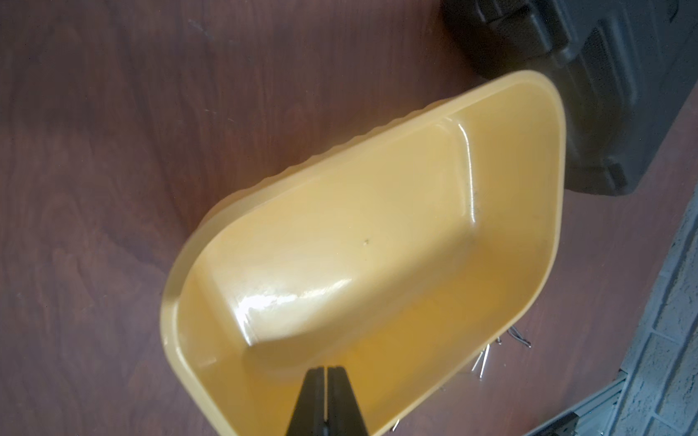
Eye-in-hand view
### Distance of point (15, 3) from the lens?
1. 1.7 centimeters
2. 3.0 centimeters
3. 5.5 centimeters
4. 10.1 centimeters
4

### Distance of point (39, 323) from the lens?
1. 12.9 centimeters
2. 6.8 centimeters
1

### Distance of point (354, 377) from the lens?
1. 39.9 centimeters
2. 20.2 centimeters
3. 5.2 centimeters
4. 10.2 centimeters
2

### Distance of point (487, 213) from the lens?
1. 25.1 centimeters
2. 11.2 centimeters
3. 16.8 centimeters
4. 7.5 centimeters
1

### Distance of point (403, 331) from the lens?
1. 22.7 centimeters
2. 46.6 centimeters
1

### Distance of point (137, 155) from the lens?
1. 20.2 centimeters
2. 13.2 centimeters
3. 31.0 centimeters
2

